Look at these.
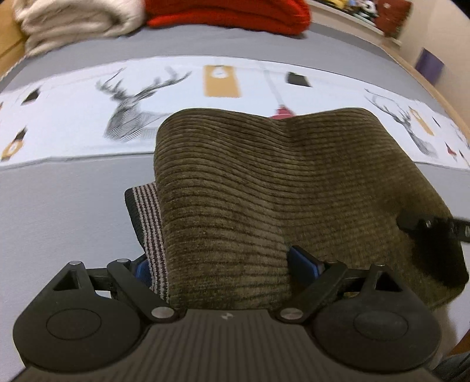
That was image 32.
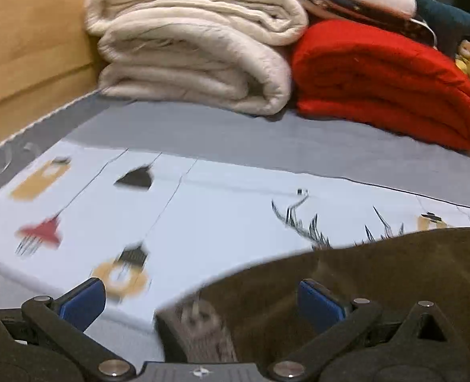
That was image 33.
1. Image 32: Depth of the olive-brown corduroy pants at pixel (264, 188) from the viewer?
16.3 cm, roughly.
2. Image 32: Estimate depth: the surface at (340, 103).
Maybe 37.4 cm.
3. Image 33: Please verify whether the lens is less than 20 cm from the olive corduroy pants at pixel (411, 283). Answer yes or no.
No.
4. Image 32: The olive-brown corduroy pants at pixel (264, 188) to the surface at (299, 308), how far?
10.9 cm
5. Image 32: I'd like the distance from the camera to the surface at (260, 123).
Close to 19.0 cm.
